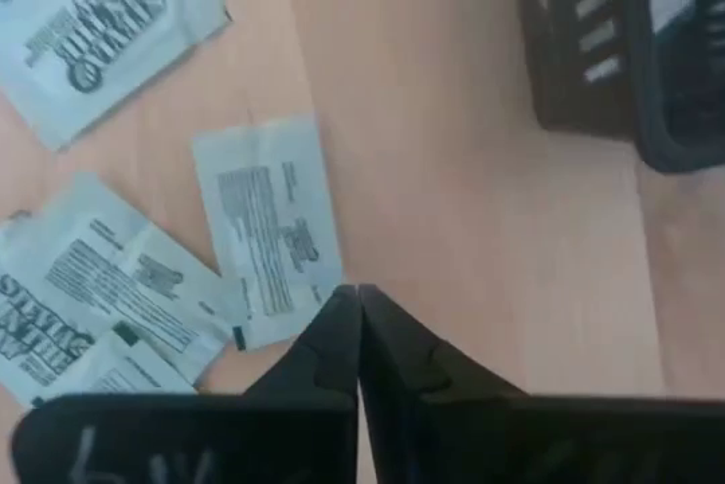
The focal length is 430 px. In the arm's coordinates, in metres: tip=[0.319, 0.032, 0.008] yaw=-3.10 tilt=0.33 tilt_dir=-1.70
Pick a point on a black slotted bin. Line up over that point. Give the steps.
Black slotted bin: at (635, 66)
Going straight down, the gripper lands at: (342, 305)
Error right in the picture ≈ 0.048 m
Error up in the picture ≈ 0.052 m
Picture right, in the arm's axes = (cos(yaw), sin(yaw)) = (cos(-3.10), sin(-3.10)) = (-0.999, -0.042)
Picture up, in the arm's axes = (-sin(yaw), cos(yaw)) = (0.042, -0.999)
Move = error right * picture right + error up * picture up = 0.048 * (-0.999, -0.042) + 0.052 * (0.042, -0.999) = (-0.046, -0.054) m
Target = tip + move = (0.319, 0.032) + (-0.046, -0.054) = (0.273, -0.022) m
Length of the move = sqrt((-0.046)^2 + (-0.054)^2) = 0.071 m
Lined up to begin with (within 0.02 m)? 0.071 >= 0.02, so no
